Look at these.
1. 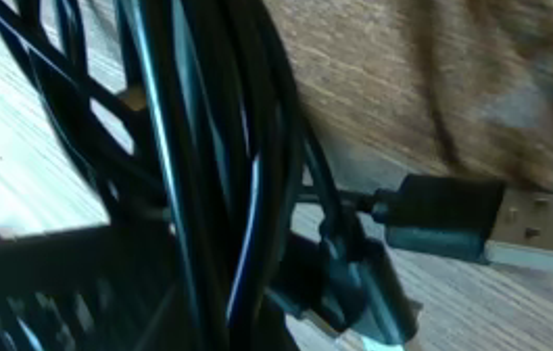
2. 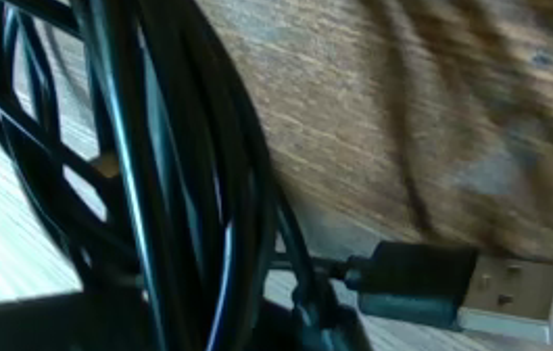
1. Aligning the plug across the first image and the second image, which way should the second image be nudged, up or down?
Up.
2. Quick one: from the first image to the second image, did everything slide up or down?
Down.
